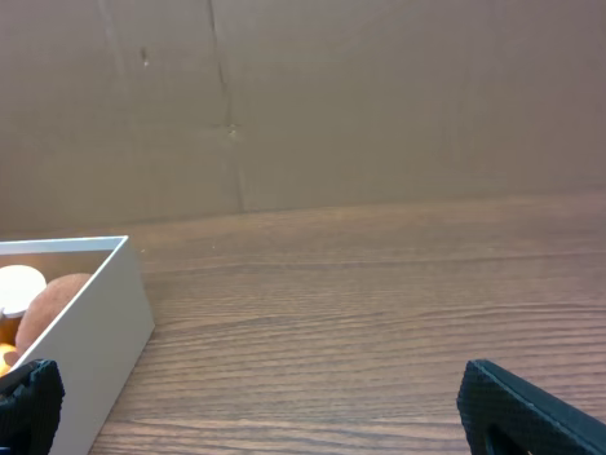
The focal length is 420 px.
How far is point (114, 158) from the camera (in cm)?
62.2
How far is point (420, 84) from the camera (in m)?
0.53
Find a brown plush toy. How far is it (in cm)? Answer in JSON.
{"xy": [53, 299], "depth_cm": 32.0}
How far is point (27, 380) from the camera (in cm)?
8.3
